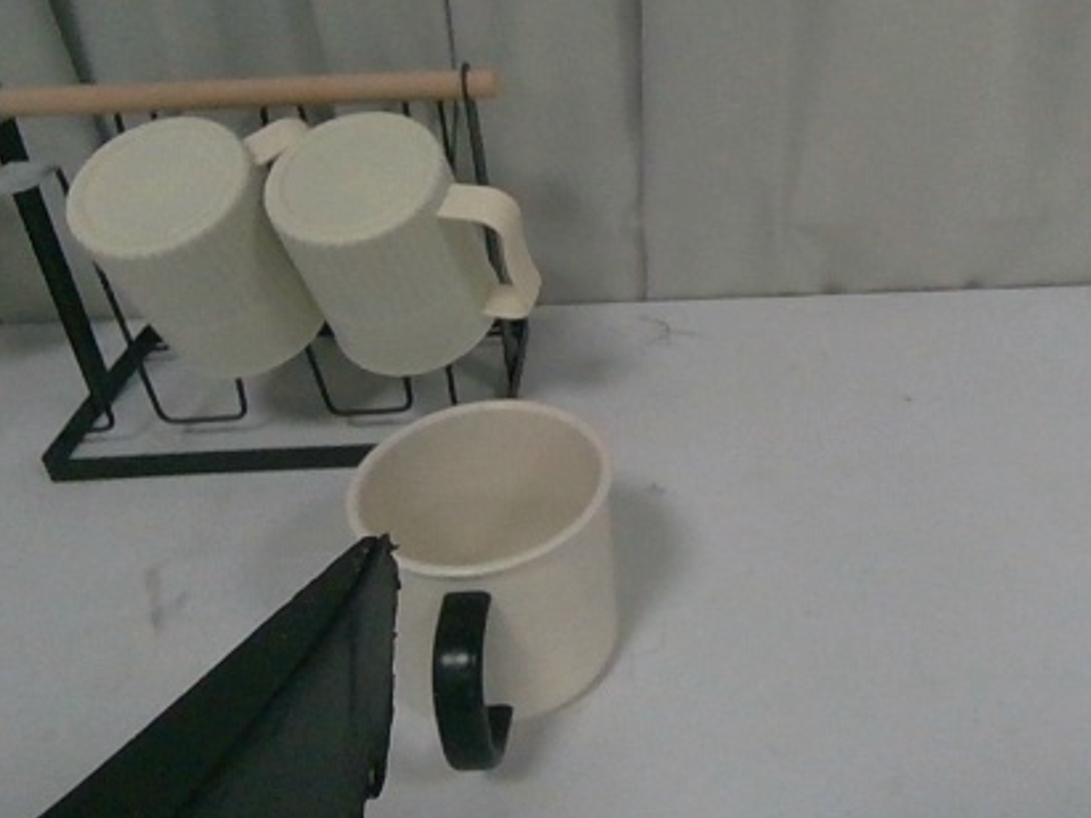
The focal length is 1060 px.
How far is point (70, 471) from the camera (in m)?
0.519
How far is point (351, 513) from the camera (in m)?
0.368
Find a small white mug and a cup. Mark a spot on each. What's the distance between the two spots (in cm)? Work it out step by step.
Small white mug: pixel (375, 224), depth ≈ 42.6 cm
Cup: pixel (489, 492), depth ≈ 43.9 cm
Difference across the image ≈ 11.9 cm
Depth difference = 43.9 - 42.6 = 1.3 cm
Total distance = √(difference across the image² + depth difference²) = √(11.9² + 1.3²) = 12.0 cm
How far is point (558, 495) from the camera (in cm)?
43.1
